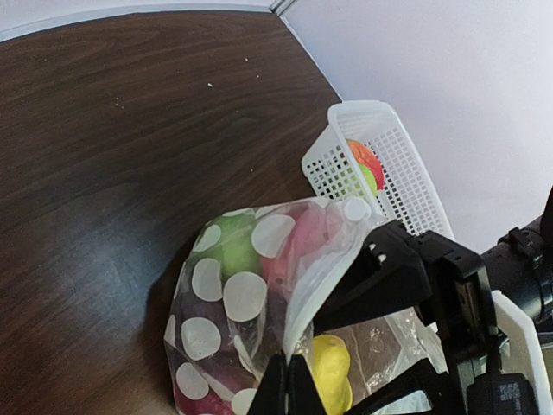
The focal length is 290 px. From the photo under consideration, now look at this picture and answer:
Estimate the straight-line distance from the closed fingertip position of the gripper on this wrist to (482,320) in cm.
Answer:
9.6

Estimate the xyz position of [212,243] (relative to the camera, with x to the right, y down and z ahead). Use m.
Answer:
(-0.055, 0.021, 0.219)

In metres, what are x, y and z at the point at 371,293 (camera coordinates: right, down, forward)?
(0.038, 0.034, 0.120)

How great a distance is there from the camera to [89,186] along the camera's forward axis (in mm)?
228

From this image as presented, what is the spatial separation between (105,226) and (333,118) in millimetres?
278

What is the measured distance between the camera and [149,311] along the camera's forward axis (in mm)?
233

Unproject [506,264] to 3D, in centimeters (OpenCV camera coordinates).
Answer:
(12.2, 2.7, 12.6)

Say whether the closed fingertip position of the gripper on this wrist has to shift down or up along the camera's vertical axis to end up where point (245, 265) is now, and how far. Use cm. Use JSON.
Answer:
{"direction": "up", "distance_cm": 2.1}

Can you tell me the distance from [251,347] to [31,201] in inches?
8.69

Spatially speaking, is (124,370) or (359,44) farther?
(359,44)

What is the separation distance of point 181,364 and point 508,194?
2.257 ft

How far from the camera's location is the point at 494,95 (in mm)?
452

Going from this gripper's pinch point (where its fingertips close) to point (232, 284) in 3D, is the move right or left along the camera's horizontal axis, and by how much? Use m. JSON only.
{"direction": "left", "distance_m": 0.035}

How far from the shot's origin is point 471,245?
0.62 meters

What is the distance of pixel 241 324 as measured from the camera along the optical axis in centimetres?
16.7

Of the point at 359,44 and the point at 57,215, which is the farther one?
the point at 359,44

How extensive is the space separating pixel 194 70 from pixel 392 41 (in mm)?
427

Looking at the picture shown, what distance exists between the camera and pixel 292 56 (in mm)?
536

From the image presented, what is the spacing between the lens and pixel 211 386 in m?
0.17

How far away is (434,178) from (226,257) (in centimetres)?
57.4

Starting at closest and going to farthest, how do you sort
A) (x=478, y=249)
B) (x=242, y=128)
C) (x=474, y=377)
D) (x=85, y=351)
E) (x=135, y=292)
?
(x=474, y=377) < (x=85, y=351) < (x=135, y=292) < (x=242, y=128) < (x=478, y=249)

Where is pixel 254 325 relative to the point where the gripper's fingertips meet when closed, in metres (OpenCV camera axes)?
(-0.018, 0.011, 0.068)

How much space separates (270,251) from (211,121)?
9.16 inches

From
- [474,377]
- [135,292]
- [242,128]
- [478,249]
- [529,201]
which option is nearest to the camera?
[474,377]

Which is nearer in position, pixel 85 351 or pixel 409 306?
pixel 409 306

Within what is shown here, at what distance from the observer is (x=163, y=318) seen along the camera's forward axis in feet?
0.79

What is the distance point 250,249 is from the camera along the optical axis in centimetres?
19.3
